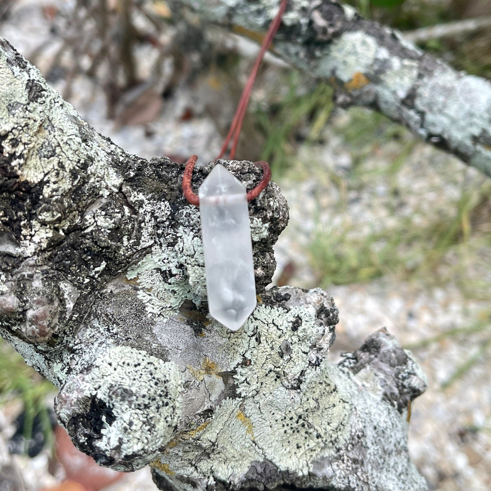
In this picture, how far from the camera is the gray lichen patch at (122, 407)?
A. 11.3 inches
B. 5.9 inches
B. 5.9 inches
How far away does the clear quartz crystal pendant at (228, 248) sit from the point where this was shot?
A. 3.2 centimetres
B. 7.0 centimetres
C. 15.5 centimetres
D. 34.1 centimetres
C. 15.5 centimetres
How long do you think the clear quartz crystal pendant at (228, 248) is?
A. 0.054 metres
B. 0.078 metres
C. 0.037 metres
C. 0.037 metres
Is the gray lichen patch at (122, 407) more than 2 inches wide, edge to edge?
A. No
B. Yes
A. No
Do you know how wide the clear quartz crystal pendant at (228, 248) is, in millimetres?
10 millimetres
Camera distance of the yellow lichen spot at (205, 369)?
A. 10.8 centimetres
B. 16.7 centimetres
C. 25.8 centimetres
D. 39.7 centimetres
B. 16.7 centimetres
